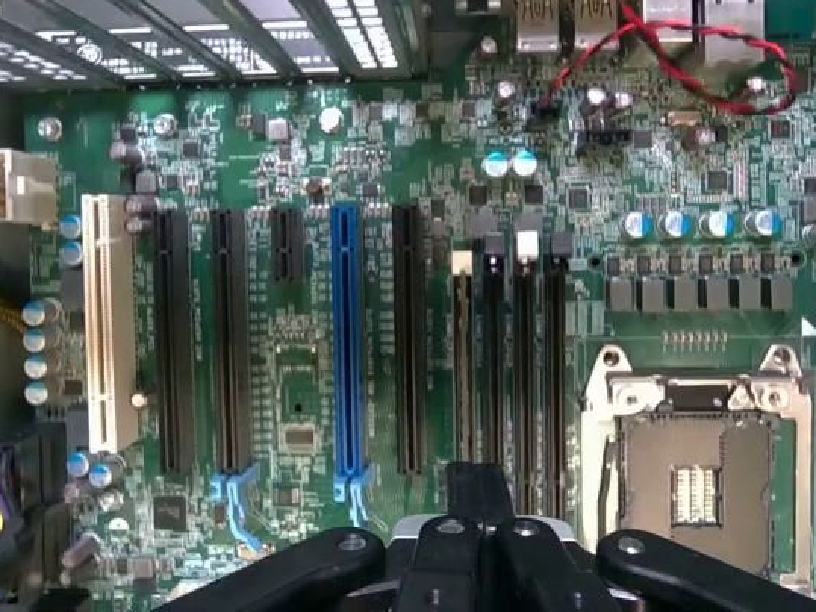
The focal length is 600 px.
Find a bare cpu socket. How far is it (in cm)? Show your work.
Location: (694, 470)
Endpoints: (582, 469), (812, 469)
Size in the image = 812 − 582 = 230 px
True size ≈ 7.7 cm
Depth = focal length × true size / size in the image = 600 × 7.7 / 230 = 20.1 cm
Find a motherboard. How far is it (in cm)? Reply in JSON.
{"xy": [669, 158], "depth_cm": 19.9}
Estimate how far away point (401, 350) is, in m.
0.197
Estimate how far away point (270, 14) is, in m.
0.149
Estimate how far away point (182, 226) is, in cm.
20.4
